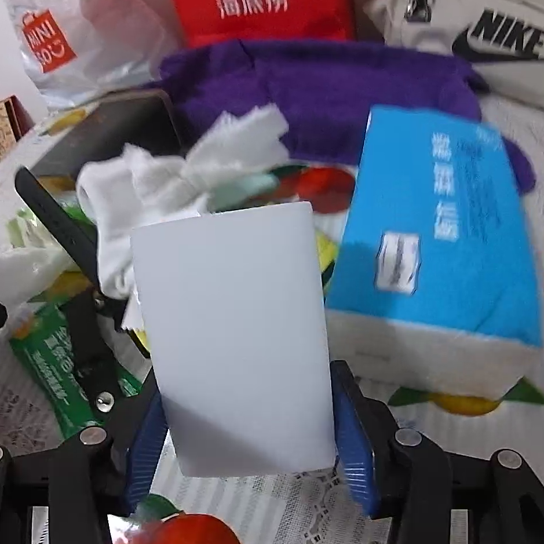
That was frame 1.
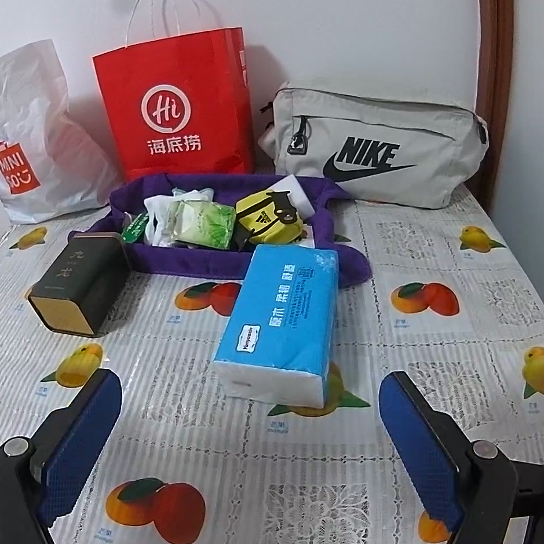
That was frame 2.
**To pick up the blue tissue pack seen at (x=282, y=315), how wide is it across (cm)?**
Approximately 9 centimeters.

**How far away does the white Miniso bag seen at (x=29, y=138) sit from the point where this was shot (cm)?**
Approximately 47 centimeters.

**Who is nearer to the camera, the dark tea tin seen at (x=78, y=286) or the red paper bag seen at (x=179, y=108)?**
The dark tea tin.

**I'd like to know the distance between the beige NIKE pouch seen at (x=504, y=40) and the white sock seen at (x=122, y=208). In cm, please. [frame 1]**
Approximately 41 centimeters.

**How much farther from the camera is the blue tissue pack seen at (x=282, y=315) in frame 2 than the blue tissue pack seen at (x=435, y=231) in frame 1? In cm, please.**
17 centimeters.

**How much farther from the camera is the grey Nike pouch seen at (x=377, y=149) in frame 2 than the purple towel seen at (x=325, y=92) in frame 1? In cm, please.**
16 centimeters.

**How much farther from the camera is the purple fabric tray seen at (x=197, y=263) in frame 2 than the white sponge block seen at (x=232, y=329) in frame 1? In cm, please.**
33 centimeters.

